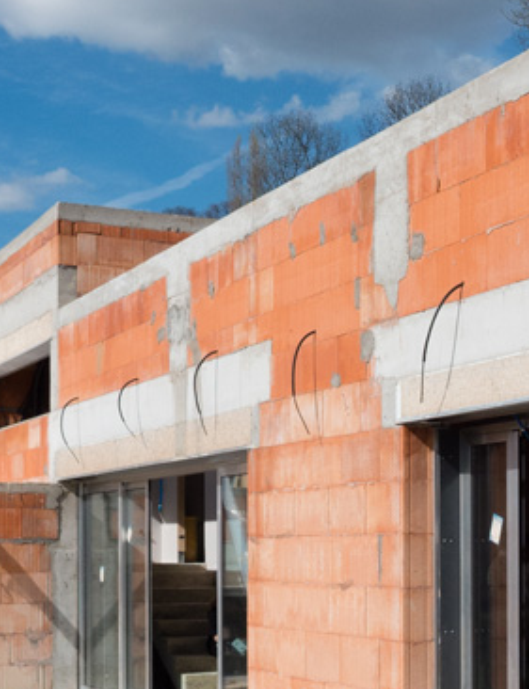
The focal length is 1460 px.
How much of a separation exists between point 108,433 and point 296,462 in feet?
17.7

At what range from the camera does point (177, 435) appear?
14079 mm

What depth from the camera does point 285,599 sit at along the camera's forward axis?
11.6 m

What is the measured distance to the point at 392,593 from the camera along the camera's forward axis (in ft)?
32.0

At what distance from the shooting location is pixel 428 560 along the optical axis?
9.69 meters

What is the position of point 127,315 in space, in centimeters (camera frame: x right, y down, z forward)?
(-147, -31, 1576)

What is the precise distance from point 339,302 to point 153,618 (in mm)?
6450

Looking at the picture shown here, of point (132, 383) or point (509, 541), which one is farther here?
point (132, 383)

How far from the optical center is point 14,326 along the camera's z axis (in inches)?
833

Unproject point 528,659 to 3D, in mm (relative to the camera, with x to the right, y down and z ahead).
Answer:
(1655, 1982, 9053)

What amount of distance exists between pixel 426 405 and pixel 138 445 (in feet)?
21.2

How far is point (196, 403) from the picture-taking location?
13.5 metres

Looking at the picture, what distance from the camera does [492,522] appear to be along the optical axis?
9353 mm

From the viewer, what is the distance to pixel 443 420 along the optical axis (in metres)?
9.54

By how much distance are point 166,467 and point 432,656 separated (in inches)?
240

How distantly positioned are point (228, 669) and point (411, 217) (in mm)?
5296

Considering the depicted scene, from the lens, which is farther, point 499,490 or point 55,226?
point 55,226

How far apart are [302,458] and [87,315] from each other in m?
6.57

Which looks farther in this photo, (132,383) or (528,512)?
(132,383)

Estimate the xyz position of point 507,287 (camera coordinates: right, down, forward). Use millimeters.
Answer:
(1448, -342, 8638)

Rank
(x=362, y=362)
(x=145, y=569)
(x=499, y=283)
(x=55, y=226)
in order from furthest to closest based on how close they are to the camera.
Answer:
(x=55, y=226)
(x=145, y=569)
(x=362, y=362)
(x=499, y=283)

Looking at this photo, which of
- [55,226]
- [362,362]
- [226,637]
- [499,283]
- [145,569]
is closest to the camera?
[499,283]

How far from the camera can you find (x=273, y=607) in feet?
38.6
